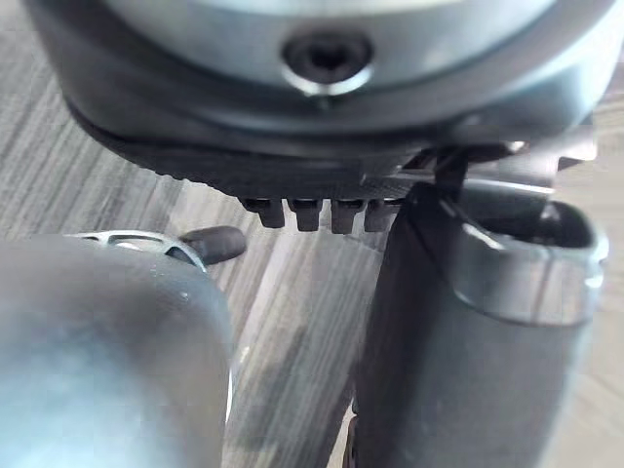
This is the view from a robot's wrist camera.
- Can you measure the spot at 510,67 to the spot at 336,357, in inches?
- 27.5 in.
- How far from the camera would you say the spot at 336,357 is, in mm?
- 680 mm.
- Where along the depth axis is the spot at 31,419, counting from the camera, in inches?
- 3.3 in.
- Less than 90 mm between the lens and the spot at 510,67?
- Yes.
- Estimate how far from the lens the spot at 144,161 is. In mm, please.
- 63 mm.
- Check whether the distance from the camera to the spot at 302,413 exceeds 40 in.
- No.
